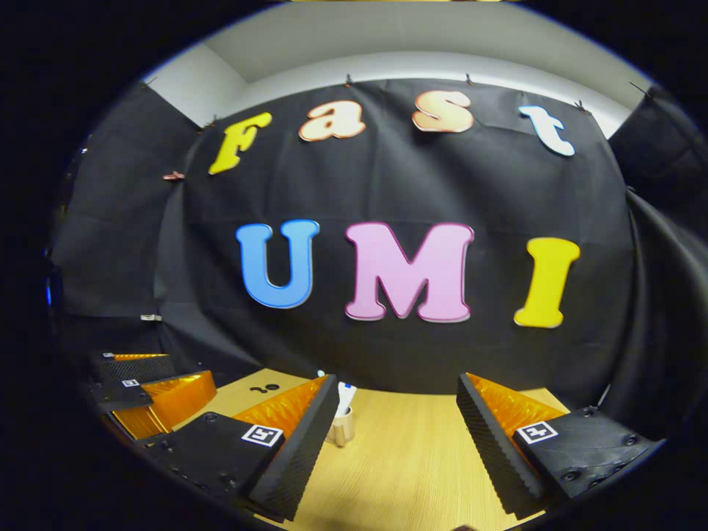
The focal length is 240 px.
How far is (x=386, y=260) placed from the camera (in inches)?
25.43

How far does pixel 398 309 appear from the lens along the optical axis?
2.122 feet

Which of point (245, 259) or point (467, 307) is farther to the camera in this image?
point (245, 259)

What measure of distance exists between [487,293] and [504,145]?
536 mm

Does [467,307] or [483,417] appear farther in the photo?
[467,307]

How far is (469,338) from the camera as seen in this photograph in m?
0.595

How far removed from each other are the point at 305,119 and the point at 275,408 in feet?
3.206

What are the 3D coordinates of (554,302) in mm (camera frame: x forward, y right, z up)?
(487, 565, -118)

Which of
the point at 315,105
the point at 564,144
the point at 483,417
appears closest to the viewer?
the point at 483,417

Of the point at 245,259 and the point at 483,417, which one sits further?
the point at 245,259

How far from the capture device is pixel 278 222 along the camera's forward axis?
2.403 feet

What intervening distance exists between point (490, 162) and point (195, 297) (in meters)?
1.136

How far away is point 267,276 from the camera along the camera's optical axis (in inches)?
29.28

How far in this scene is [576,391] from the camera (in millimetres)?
427

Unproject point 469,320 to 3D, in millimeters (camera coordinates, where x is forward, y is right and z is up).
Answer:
(593, 321, -177)

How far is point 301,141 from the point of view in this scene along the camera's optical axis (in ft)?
2.427

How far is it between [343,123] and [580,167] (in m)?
0.852

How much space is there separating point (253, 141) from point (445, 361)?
44.71 inches

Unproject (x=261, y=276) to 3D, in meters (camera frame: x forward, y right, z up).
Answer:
(0.739, -0.307, -0.038)

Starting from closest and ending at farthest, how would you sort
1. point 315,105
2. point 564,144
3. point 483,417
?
point 483,417
point 564,144
point 315,105

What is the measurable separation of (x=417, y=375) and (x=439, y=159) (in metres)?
0.777

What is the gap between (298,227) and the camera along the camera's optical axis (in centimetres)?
71.8

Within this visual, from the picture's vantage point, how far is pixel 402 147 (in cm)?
65.4
